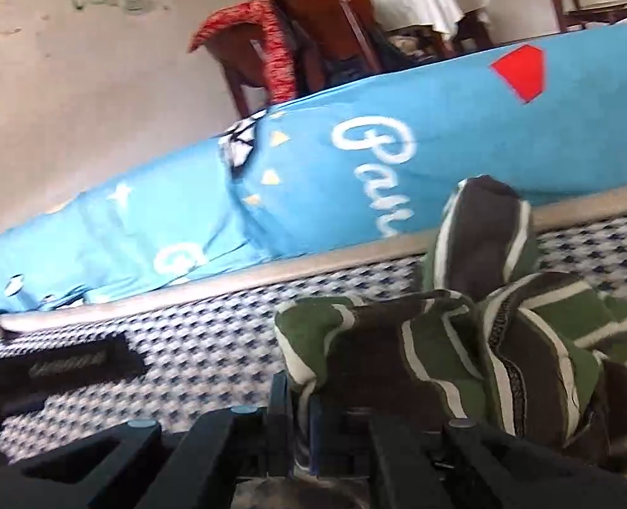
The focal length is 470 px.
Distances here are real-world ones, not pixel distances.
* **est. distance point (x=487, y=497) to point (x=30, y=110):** 1733mm.
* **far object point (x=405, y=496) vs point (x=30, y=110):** Point (x=30, y=110).
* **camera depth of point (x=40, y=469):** 64mm.
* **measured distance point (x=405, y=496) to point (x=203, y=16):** 2328mm.
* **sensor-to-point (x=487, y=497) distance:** 63mm.
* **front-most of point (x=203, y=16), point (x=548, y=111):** Point (x=548, y=111).
